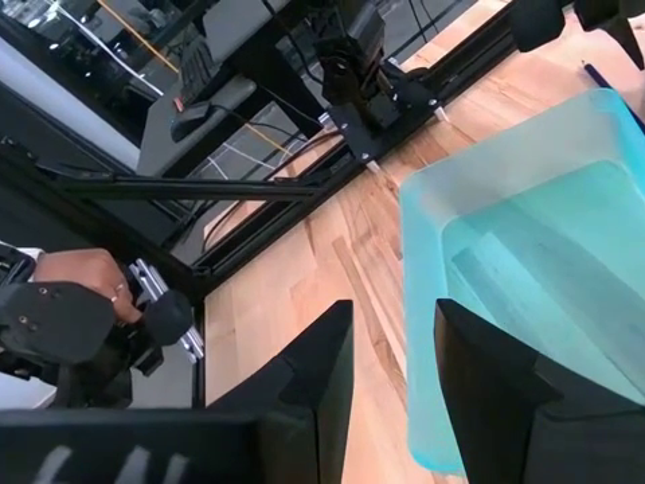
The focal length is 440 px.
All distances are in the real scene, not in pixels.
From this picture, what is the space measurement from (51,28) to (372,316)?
3595 millimetres

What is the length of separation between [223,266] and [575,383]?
0.612 m

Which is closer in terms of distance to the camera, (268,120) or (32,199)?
(32,199)

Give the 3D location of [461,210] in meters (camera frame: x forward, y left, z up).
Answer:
(0.424, -0.139, 0.032)

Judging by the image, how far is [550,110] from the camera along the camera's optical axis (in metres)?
0.353

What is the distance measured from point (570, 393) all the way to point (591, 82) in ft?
1.541

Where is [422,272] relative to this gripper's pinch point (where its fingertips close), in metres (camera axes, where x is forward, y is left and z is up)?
(0.260, -0.067, -0.007)

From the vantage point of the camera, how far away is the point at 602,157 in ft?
1.181

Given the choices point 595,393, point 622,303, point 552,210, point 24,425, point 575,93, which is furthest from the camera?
point 575,93

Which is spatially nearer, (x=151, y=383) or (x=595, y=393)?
(x=595, y=393)

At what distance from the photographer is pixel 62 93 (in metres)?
3.032

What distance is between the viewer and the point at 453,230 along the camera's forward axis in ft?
1.386

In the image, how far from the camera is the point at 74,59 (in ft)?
10.418

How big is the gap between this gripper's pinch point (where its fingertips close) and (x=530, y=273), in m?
0.278

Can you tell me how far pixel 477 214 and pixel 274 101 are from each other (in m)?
0.668

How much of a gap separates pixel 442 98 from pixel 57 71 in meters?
3.337

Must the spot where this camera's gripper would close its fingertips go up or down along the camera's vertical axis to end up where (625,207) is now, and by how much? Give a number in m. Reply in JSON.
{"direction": "up", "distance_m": 0.046}

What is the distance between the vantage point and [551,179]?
0.383 meters

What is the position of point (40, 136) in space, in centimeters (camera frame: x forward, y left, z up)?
(275.2, 169.2, 63.8)

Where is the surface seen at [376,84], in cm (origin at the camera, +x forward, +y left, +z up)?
(53.3, -6.8, 19.5)

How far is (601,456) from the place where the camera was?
4.2 centimetres

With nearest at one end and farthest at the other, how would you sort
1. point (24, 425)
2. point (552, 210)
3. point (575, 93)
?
point (24, 425), point (552, 210), point (575, 93)

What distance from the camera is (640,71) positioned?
0.389 metres

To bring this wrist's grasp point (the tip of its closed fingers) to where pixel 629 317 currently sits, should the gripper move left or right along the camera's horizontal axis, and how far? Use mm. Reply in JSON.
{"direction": "right", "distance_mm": 187}

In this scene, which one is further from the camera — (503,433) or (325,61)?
(325,61)

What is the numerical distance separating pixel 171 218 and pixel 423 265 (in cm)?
313.2

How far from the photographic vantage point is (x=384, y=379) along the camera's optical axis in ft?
1.222
